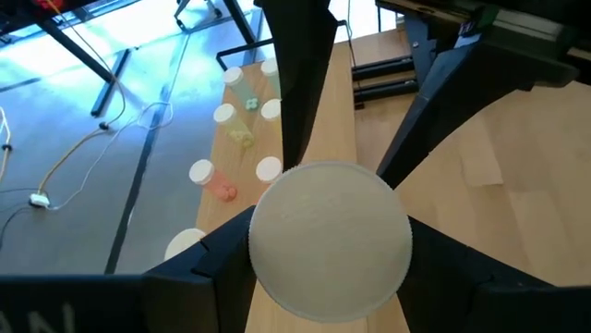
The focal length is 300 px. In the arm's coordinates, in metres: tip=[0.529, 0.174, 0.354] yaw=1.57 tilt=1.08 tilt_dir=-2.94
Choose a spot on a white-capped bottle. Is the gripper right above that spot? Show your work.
White-capped bottle: pixel (330, 238)
Where the gripper would land: (325, 222)
Error right in the image ≈ 0.004 m
Error up in the image ≈ -0.012 m
Image right, in the arm's axes = (cos(yaw), sin(yaw)) = (cos(1.57), sin(1.57)) = (0.001, 1.000)
Image up, in the arm's axes = (-sin(yaw), cos(yaw)) = (-1.000, 0.001)
Move = error right × image right + error up × image up = 0.004 × (0.001, 1.000) + (-0.012) × (-1.000, 0.001) = (0.012, 0.004) m
Target = tip + move = (0.529, 0.174) + (0.012, 0.004) = (0.541, 0.178) m
Distance to move = √(0.012² + 0.004²) = 0.013 m
Lined up (within 0.02 m)? 0.013 < 0.02, so yes
